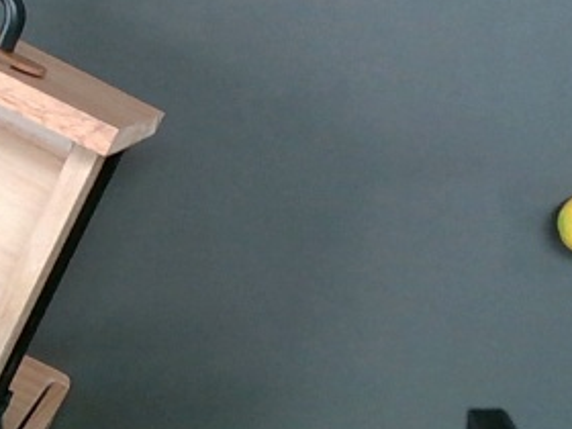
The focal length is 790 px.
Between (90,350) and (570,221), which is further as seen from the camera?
(90,350)

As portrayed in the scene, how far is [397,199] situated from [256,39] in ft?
0.603

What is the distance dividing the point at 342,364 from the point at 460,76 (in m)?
0.277

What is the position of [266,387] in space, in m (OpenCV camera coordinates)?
(-0.018, 0.156, 0.727)

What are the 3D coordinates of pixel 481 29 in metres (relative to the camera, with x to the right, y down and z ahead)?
(0.164, -0.156, 0.656)

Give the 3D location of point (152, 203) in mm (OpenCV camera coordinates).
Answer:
(-117, -10, 685)

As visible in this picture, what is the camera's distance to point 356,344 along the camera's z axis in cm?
72.0

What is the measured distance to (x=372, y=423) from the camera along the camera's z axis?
2.422ft

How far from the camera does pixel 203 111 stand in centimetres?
66.8

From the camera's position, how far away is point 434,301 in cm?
71.1

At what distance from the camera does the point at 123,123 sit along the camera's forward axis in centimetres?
38.3

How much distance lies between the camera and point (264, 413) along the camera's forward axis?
28.89 inches

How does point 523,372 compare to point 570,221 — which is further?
point 523,372

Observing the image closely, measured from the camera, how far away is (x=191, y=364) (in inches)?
28.39

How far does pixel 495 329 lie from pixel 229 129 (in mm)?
298

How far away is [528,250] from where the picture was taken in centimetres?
70.2

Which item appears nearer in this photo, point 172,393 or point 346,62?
point 346,62

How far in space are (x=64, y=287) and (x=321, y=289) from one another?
22.8 cm

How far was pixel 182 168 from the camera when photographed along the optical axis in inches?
26.73

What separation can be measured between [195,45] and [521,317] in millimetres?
376

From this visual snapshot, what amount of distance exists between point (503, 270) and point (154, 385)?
330 mm
